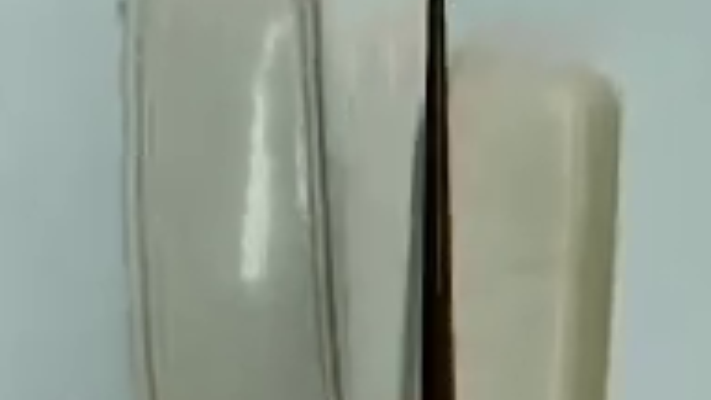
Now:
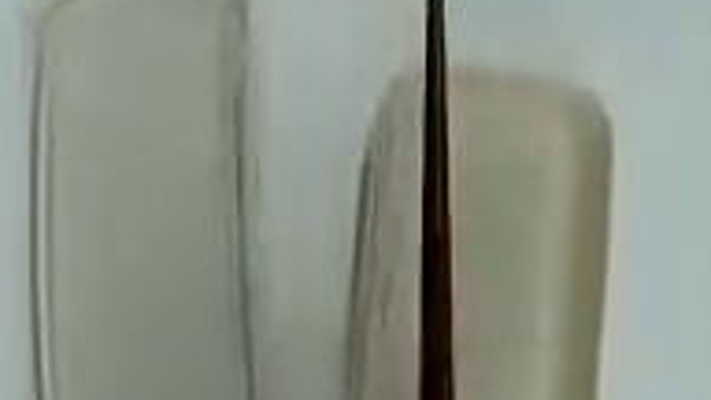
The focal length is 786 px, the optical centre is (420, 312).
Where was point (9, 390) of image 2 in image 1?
[111, 324]
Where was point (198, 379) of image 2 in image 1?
[282, 310]
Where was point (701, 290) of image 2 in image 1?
[683, 240]
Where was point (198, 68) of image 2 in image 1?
[276, 48]
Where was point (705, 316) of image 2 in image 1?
[686, 261]
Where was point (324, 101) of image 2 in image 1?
[382, 80]
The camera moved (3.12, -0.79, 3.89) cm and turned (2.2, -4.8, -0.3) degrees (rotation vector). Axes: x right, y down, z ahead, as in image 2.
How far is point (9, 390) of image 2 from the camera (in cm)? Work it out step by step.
Match in image 1: (111, 324)
Lens distortion: too large to triangulate
Depth by eye ≈ 16.8 cm
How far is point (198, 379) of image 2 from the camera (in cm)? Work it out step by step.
Match in image 1: (282, 310)
Lens distortion: too large to triangulate
Depth by eye ≈ 17.4 cm
